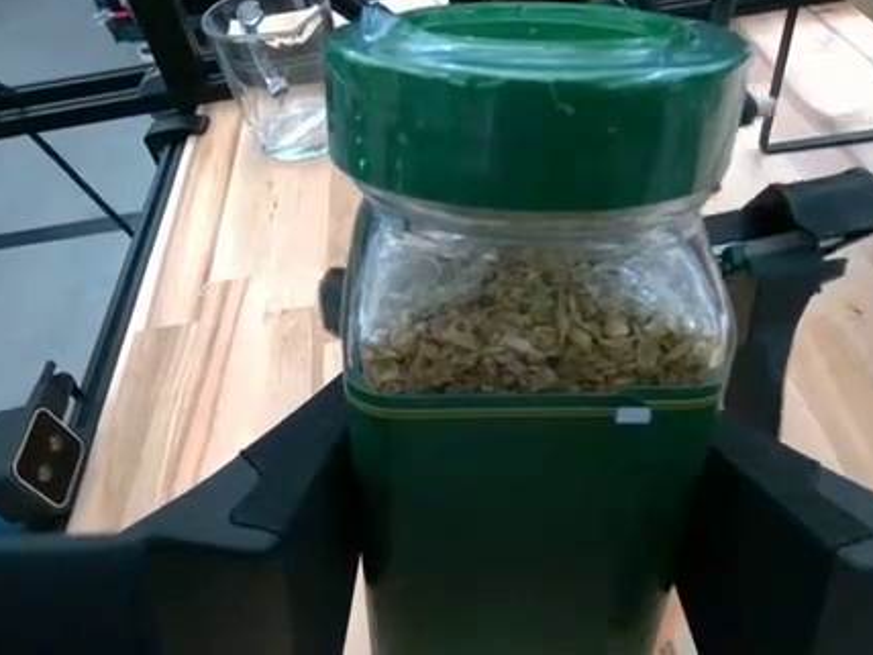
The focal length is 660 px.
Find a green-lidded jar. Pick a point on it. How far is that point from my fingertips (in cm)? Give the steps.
Where the fingertips would meet: pixel (512, 406), depth ≈ 10.9 cm
Green-lidded jar: pixel (533, 121), depth ≈ 5.5 cm
Forward = object depth − fingertip depth = 5.5 − 10.9 = -5.4 cm
Right of the fingertips ≈ -0.3 cm
Down from the fingertips ≈ -3.3 cm
Total distance = √(forward² + right² + down²) = √((-5.4)² + (-0.3)² + (-3.3)²) = 6.3 cm
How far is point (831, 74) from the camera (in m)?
0.572
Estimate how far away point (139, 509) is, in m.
0.360
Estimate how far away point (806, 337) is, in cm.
38.6
